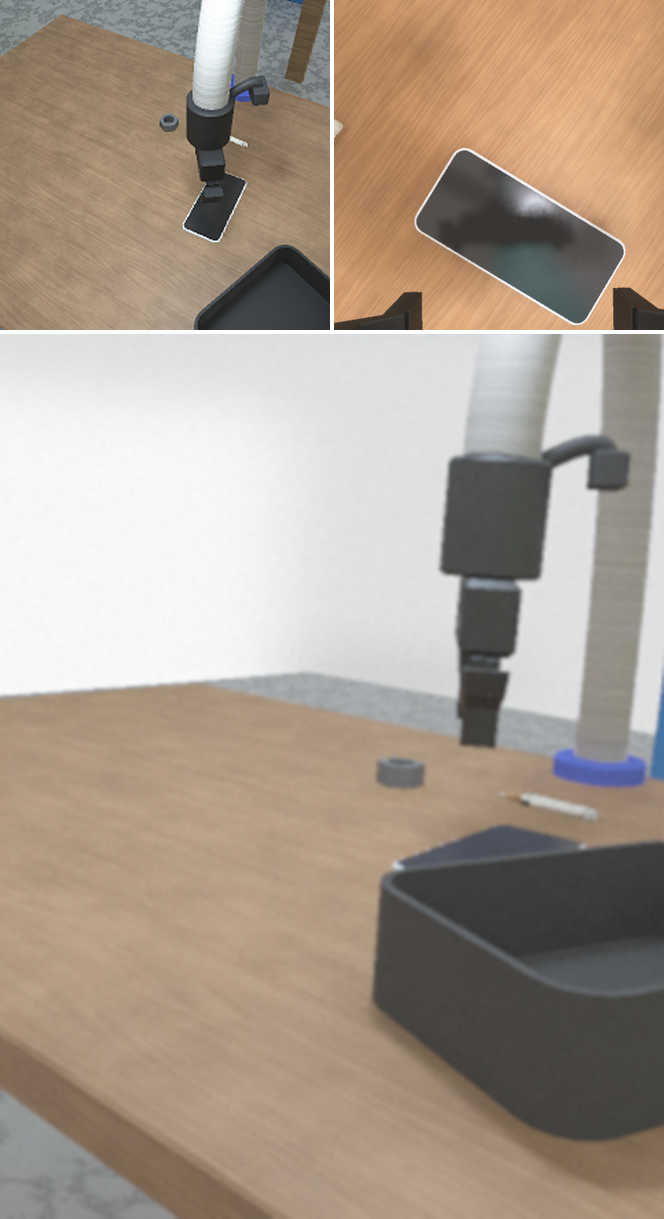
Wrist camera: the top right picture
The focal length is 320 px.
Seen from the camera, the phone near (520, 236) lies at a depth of 25 centimetres.
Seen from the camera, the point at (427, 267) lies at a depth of 25 centimetres.
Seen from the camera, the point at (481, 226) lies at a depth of 25 centimetres.
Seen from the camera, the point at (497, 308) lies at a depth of 25 centimetres.
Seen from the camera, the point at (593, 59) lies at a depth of 26 centimetres.
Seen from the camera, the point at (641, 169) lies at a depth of 26 centimetres.
